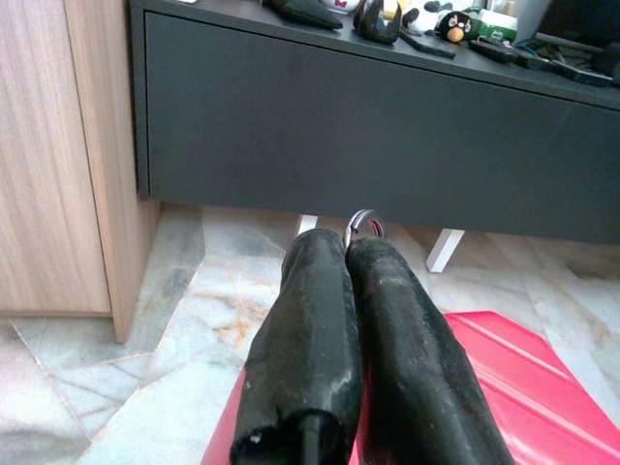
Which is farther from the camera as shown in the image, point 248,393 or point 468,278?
point 468,278

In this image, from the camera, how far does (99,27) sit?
444 millimetres

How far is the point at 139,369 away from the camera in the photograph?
68.6 centimetres

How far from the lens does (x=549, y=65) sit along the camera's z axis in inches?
33.59

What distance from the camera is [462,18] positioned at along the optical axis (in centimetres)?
88.3

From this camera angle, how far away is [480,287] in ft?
3.512

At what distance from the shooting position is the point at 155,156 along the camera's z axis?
2.184 ft

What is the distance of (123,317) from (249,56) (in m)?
0.485

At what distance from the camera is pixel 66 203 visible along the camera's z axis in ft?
1.691

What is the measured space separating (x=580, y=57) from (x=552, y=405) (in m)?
0.969

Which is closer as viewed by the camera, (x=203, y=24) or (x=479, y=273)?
(x=203, y=24)

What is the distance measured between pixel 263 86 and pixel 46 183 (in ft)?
1.100

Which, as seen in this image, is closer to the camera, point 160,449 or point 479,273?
point 160,449

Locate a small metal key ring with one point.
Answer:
(365, 226)

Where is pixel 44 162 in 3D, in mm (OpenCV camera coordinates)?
(-323, -75, 475)

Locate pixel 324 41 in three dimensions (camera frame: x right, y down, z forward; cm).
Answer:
(2.2, -27.9, 59.5)

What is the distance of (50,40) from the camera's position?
39.6cm

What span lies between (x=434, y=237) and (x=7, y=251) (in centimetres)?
104.9
